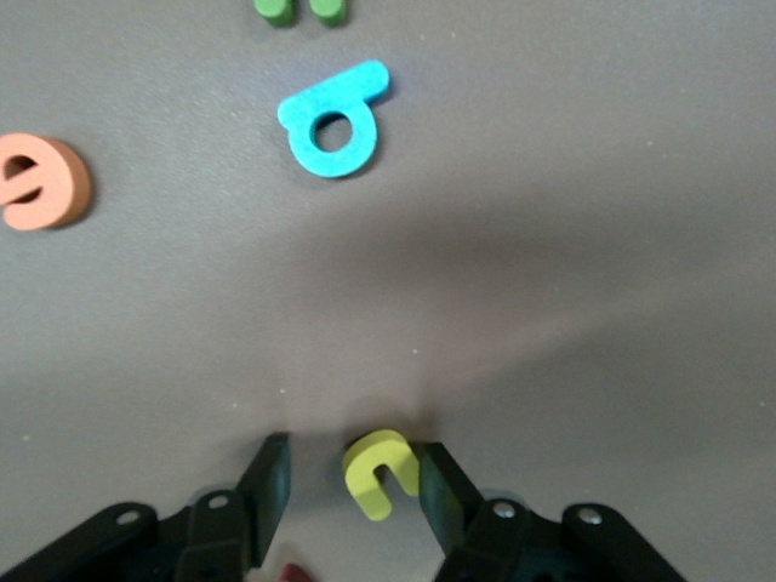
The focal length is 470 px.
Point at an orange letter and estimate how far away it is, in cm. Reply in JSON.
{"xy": [43, 182], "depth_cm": 12.9}
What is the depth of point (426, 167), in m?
0.137
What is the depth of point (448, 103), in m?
0.134
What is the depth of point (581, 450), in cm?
15.6
